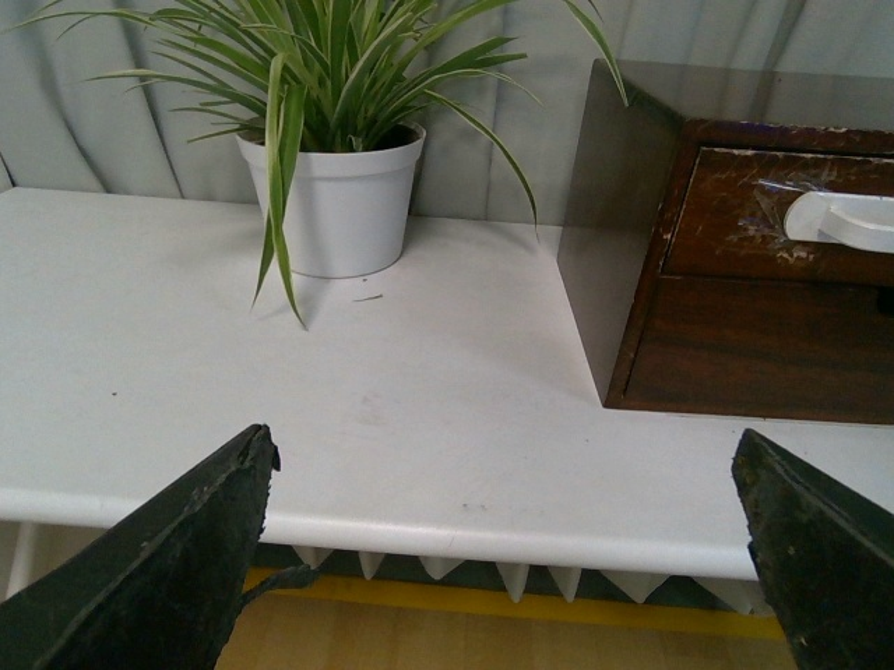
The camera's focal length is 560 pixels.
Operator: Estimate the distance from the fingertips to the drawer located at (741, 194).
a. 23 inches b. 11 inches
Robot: b.
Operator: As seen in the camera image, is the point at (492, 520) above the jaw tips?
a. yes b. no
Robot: b.
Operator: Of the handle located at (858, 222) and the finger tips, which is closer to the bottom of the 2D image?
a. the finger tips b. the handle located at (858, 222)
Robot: a.
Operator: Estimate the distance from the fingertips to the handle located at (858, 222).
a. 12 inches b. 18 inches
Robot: a.
